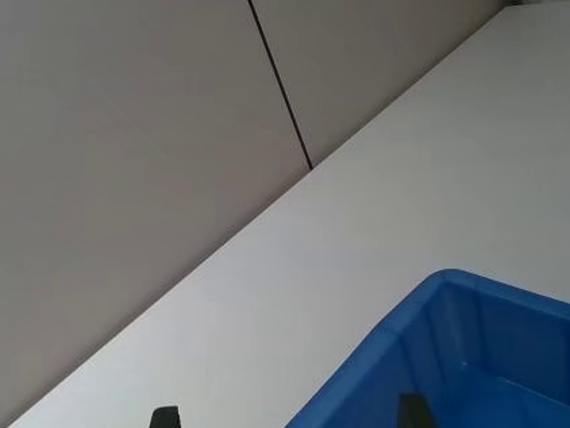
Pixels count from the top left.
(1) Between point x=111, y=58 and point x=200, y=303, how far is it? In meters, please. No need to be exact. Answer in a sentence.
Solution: The actual distance between point x=200, y=303 and point x=111, y=58 is close to 0.21 meters.
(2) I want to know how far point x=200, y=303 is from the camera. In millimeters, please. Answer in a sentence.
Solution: From where the picture was taken, point x=200, y=303 is about 441 millimeters away.
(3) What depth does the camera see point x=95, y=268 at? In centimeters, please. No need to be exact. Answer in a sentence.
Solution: The z-distance from the camera to point x=95, y=268 is 43 centimeters.
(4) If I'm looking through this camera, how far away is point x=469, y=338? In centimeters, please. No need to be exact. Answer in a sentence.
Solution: The camera sees point x=469, y=338 at a depth of 29 centimeters.
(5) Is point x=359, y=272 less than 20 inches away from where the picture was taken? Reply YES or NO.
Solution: YES
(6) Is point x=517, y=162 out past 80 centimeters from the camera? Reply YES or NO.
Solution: NO
